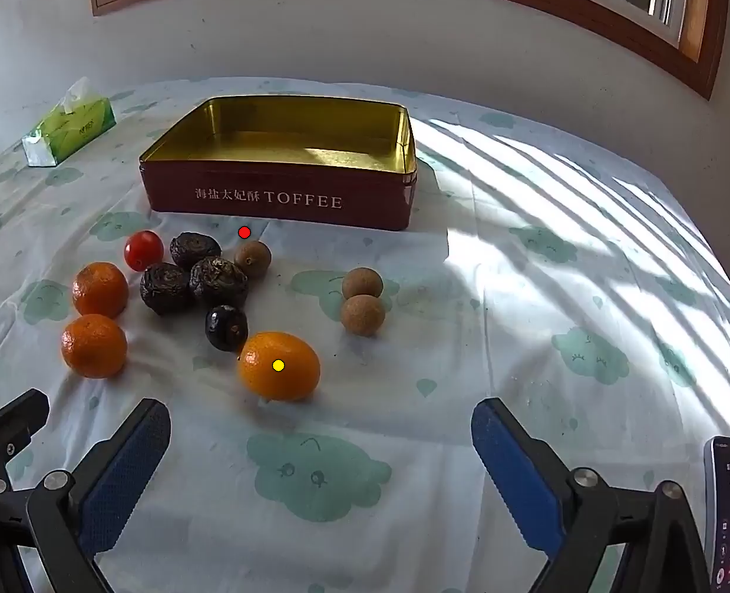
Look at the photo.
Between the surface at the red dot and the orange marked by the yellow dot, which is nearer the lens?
The orange marked by the yellow dot is the nearer one.
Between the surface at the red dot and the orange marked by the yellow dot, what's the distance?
They're about 14.2 cm apart.
